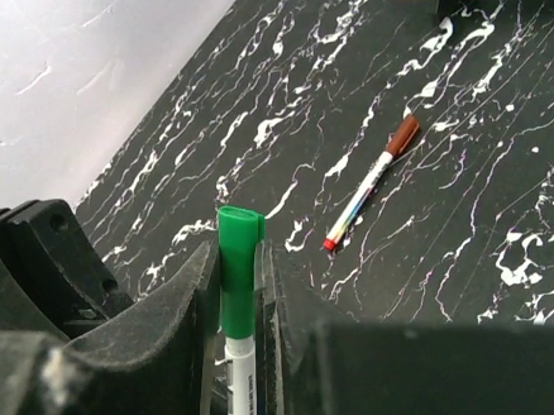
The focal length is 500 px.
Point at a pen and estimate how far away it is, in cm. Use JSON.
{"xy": [410, 125], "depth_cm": 44.0}
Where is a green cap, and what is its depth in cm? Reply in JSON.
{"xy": [242, 227], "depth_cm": 13.8}
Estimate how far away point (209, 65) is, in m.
0.724
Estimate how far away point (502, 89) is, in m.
0.417
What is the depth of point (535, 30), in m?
0.430
